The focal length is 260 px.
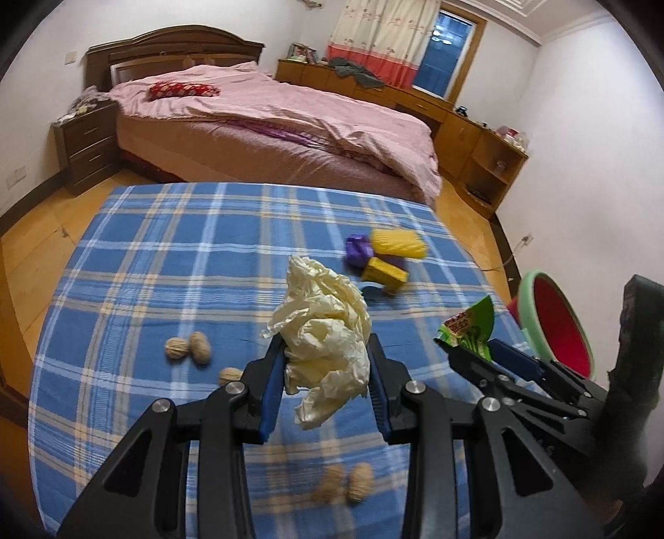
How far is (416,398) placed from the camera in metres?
0.069

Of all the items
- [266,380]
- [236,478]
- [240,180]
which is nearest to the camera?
[236,478]

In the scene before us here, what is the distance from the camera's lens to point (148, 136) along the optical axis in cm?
96.5

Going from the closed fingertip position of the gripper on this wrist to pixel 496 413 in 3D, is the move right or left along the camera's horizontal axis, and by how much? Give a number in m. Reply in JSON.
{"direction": "right", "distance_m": 0.051}

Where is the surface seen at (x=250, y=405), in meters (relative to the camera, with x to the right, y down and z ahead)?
(-0.024, 0.041, 0.069)

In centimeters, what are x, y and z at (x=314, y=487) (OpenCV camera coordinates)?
(-0.9, 14.1, 12.5)

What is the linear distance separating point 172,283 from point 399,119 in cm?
187.8

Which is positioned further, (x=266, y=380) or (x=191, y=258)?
(x=191, y=258)

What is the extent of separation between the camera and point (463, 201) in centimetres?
230.7

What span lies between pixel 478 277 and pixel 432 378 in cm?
20.9

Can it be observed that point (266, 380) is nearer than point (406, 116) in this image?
Yes

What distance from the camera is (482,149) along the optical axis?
209.6 centimetres

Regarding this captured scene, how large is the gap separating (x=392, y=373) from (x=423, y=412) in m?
0.022

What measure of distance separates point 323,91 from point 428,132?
5.724ft

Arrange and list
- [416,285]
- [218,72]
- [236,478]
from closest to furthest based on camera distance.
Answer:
1. [236,478]
2. [416,285]
3. [218,72]

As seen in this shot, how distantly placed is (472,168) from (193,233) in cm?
286.1

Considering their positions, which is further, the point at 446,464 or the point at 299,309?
the point at 299,309

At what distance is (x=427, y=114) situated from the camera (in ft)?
7.941

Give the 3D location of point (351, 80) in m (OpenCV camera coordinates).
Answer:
(0.277, -2.375, 2.460)

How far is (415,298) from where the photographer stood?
0.897 ft

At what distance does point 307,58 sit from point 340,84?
75.0 centimetres

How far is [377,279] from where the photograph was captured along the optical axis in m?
0.258

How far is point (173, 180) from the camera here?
1.105 metres

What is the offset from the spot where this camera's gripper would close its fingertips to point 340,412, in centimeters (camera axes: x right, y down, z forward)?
(0.9, 6.8, 3.9)

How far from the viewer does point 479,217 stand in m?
2.151

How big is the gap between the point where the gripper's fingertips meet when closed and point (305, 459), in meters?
0.092

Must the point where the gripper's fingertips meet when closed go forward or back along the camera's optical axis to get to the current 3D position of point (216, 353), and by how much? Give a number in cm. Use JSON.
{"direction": "forward", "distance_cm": 4.5}
